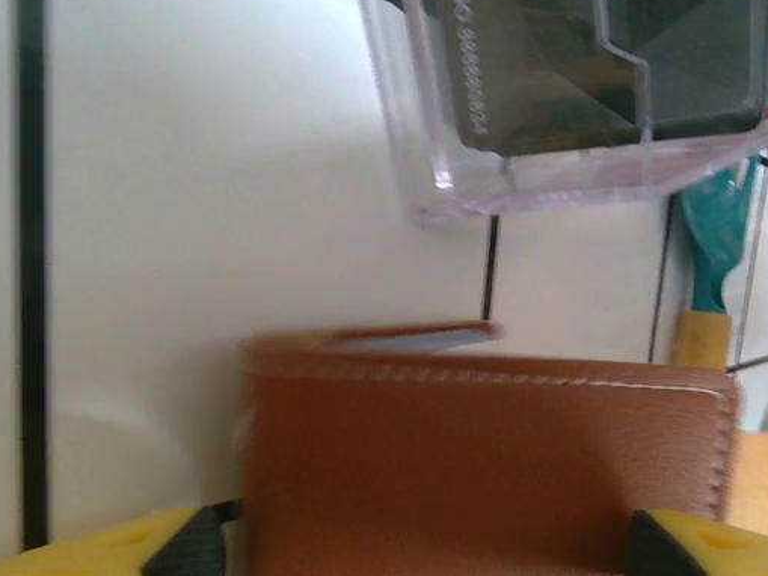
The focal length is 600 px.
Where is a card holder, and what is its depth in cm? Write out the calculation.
Position in the image: (488, 511)
Edge pixels: (244, 504), (726, 508)
Size in pixels = √((726 - 244)² + (508 - 504)²) = 482 px
True size ≈ 7.6 cm
Distance from the camera = focal length × true size / size in pixels = 600 × 7.6 / 482 = 9.5 cm
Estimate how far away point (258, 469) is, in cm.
9.3
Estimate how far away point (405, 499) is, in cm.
9.4
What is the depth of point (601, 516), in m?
0.094
